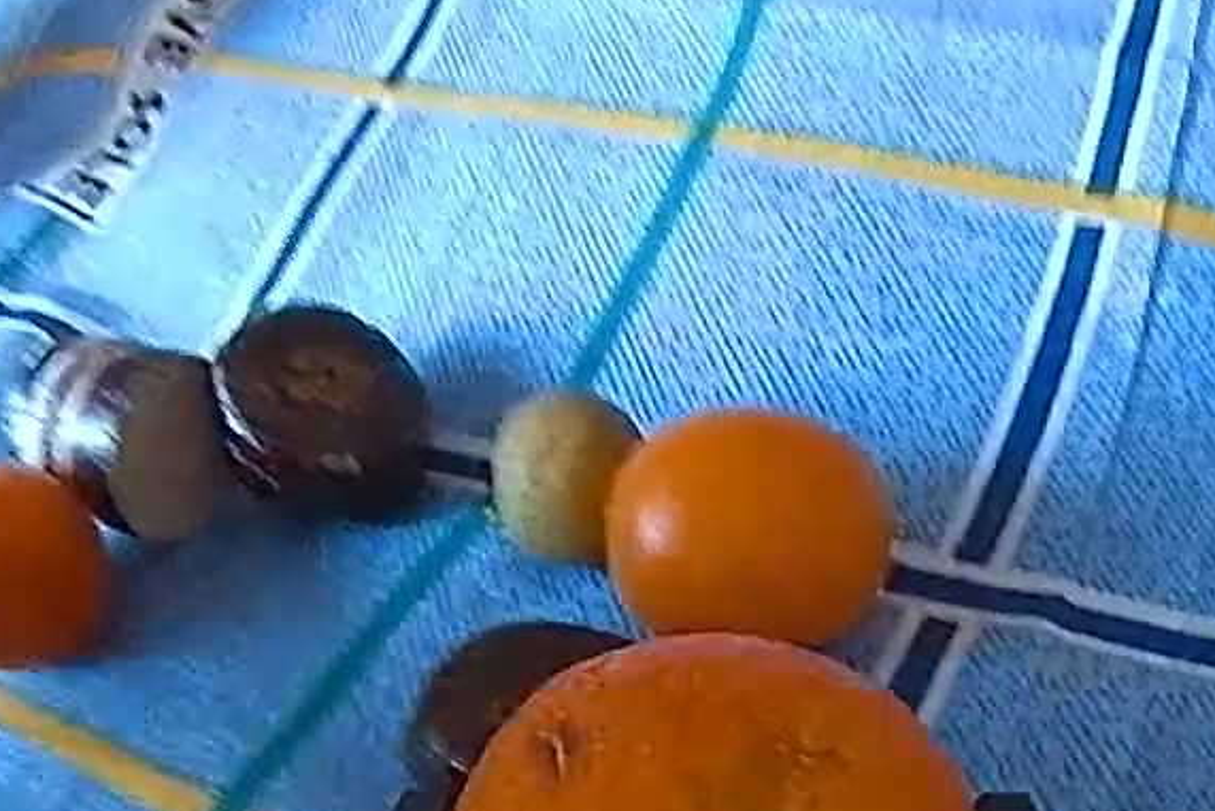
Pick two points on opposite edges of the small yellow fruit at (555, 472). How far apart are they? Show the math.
Physical size ≈ 2.5 cm
Endpoints: (532, 554), (579, 395)
Apparent size = sqrt((579 - 532)^2 + (554 - 395)^2) = 166 px
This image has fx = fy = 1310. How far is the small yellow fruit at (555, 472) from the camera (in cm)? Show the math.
Distance from the camera = focal length * physical size / apparent size = 1310 * 2.5 / 166 = 19.7 cm
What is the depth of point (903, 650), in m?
0.185
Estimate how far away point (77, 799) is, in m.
0.175
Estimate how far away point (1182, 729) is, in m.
0.167
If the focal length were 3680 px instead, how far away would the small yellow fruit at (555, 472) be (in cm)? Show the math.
Distance from the camera = focal length * physical size / apparent size = 3680 * 2.5 / 166 = 55.4 cm
